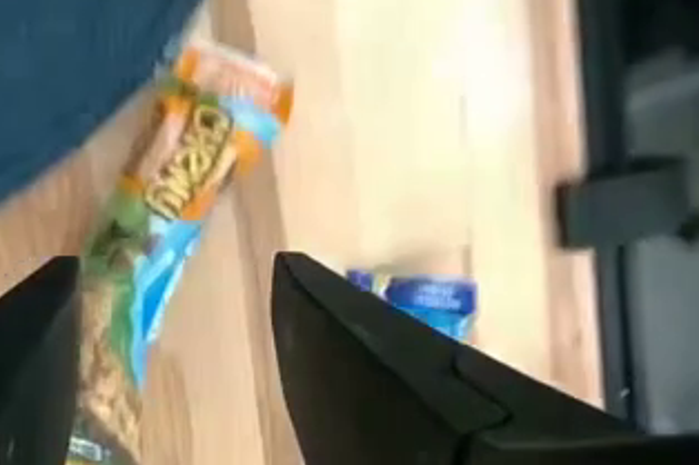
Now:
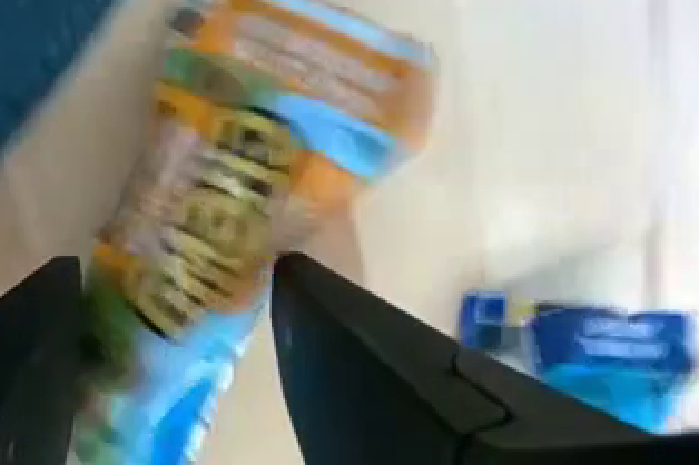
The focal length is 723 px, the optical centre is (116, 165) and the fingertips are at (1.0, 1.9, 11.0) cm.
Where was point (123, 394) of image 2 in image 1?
[142, 251]
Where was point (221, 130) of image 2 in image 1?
[196, 116]
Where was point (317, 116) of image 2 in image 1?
[241, 110]
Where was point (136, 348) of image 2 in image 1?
[149, 223]
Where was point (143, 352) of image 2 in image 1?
[153, 225]
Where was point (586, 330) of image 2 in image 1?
[419, 290]
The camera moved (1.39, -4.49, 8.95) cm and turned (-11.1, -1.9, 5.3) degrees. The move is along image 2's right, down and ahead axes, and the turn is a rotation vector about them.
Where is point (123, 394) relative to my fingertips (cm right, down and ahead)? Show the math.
Same point in image 1: (142, 251)
Lens distortion: small
With the camera's turn undone = (142, 251) rotated by (11.1, 1.9, -5.3) degrees = (167, 107)
Shift in y = 107 - 394 = -287 px
Pixels from centre = 107 - 165 = -58 px
Depth = (focal length * move down - pixels from centre * move ahead) / shift = (723 * (-4.49) - (-58) * 8.95) / (-287) = (-3246.27 - (-519.1)) / (-287) = -2727.17 / (-287) = 9.5 cm
Right of the camera = (x - centre x) * depth / focal length = (123 - 116) * 9.5 / 723 = 0.1 cm
Down from the camera = (y - centre y) * depth / focal length = (394 - 165) * 9.5 / 723 = 3.0 cm
Offset = (right, down, depth) - fingertips = (0.1, 3.0, 9.5) - (1.0, 1.9, 11.0) = (-0.9, 1.1, -1.5) cm
Between the fingers? yes
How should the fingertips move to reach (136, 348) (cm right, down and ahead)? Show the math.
Same point in image 1: (149, 223)
Lens distortion: small
With the camera's turn undone = (149, 223) rotated by (11.1, 1.9, -5.3) degrees = (172, 78)
Shift in y = 78 - 348 = -270 px
Pixels from centre = 78 - 165 = -87 px
Depth = (focal length * move down - pixels from centre * move ahead) / shift = (723 * (-4.49) - (-87) * 8.95) / (-270) = (-3246.27 - (-778.65)) / (-270) = -2467.62 / (-270) = 9.1 cm
Right of the camera = (x - centre x) * depth / focal length = (136 - 116) * 9.1 / 723 = 0.3 cm
Down from the camera = (y - centre y) * depth / focal length = (348 - 165) * 9.1 / 723 = 2.3 cm
Offset = (right, down, depth) - fingertips = (0.3, 2.3, 9.1) - (1.0, 1.9, 11.0) = (-0.7, 0.4, -1.9) cm
Between the fingers? yes
